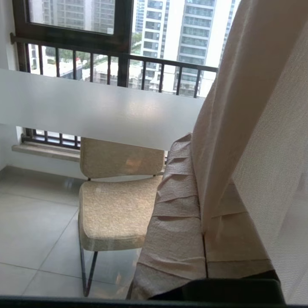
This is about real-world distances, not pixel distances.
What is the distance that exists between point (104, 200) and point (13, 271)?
582 mm

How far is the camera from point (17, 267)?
148.3cm

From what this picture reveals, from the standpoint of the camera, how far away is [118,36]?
1.77m

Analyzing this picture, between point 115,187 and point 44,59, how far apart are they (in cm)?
100.4

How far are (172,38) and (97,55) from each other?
1.630 feet

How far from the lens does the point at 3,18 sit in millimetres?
1753

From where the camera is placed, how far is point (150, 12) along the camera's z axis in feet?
5.54

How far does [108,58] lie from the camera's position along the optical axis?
183.0cm

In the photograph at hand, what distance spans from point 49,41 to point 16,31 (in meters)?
0.21

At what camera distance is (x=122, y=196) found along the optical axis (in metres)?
1.51

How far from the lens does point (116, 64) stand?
1.84 metres

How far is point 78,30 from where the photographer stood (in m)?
1.80

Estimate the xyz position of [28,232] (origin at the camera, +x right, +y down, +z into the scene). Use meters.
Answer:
(-0.731, 0.466, 1.686)

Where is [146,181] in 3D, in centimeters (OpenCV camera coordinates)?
(-3.4, 16.4, 161.7)

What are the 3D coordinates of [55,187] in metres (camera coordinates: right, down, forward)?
(-0.691, 0.244, 2.034)

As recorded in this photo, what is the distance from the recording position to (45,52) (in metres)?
1.87

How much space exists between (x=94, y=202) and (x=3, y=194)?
33.80 inches

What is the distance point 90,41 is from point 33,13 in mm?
388
